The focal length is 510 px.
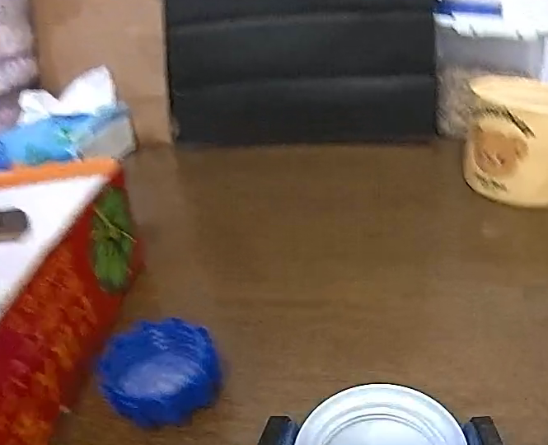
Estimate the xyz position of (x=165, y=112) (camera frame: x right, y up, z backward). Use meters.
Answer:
(-0.120, 0.120, -0.536)

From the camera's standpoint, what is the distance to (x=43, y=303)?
19.9cm

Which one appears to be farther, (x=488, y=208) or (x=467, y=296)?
(x=488, y=208)

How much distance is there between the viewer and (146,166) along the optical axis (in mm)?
493

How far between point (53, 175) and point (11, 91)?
35.1 cm

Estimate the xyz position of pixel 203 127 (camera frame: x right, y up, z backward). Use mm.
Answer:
(-73, 95, -501)

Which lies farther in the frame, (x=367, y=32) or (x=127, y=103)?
(x=127, y=103)

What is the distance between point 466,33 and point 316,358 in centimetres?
32.9

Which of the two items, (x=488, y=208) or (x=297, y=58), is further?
(x=297, y=58)

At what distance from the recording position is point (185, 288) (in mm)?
293

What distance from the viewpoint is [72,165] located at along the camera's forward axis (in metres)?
0.301

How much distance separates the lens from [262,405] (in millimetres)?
205

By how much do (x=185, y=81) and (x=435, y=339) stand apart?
0.364 metres

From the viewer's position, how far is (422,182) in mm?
387

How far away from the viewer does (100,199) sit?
26.3 centimetres

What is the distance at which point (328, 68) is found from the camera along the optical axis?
1.484 ft

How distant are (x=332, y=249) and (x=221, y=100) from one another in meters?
0.238
